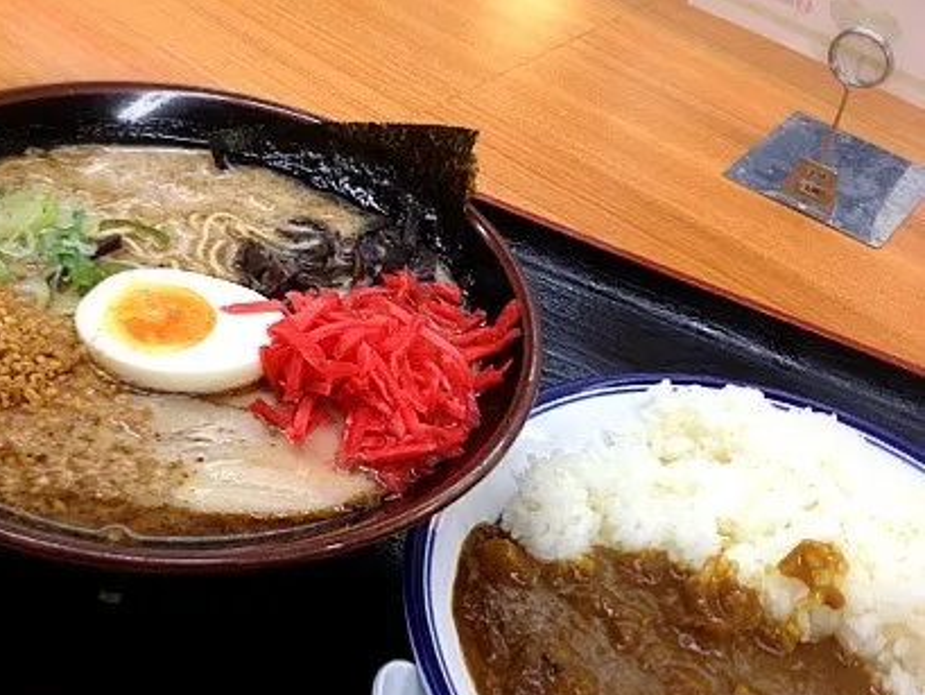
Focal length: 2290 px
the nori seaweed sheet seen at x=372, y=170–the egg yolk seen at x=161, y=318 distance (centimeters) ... 11
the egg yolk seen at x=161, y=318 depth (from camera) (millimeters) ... 663
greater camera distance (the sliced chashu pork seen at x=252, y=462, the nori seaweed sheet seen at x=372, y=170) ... nori seaweed sheet
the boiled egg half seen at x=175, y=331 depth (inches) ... 26
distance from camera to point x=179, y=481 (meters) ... 0.62
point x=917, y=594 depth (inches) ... 25
